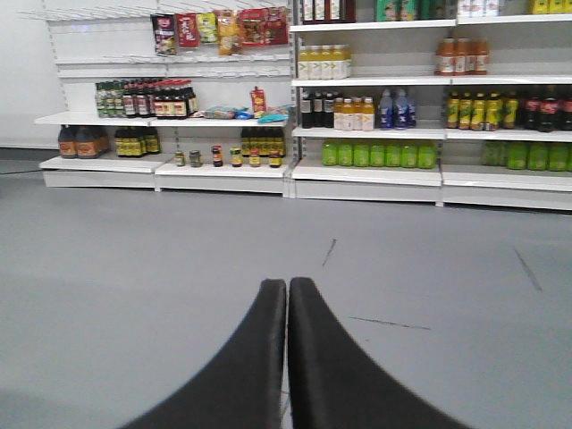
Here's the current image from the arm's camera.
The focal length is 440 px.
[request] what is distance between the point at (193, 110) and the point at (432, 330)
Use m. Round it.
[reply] 2.1
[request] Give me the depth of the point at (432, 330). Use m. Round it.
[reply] 1.6
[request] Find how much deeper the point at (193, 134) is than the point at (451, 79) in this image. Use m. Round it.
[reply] 0.8
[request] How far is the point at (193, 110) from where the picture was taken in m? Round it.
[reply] 3.0
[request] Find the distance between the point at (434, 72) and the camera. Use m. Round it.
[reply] 2.6
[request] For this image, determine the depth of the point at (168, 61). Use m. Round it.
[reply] 3.1
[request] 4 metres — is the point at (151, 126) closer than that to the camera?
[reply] Yes.
